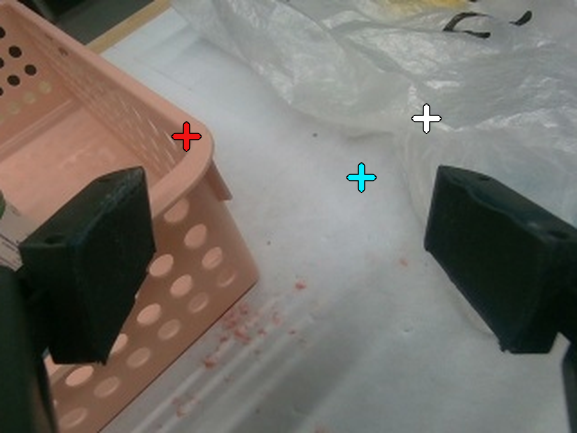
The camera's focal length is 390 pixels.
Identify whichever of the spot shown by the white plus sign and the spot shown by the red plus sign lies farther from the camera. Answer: spot shown by the white plus sign
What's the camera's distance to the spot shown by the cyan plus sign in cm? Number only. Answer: 20.2
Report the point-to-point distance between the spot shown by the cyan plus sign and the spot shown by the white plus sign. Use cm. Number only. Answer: 5.3
